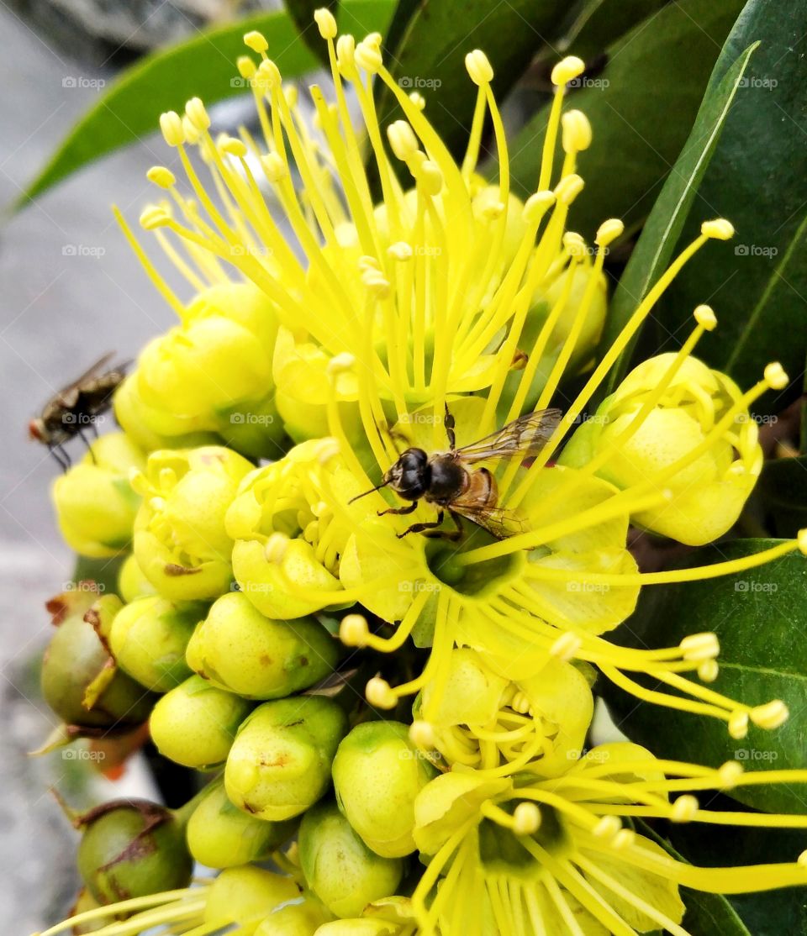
I need the length of the bee at pixel (463, 477). Measure in inches. Digits only.
0.6
How wide do my fingers need to spread to hold the green flower bud at pixel (672, 442)? Measure in inches. Digits only.
0.4
Say the depth of the green fruit at pixel (261, 649). Measure in inches. Digits only.
3.8
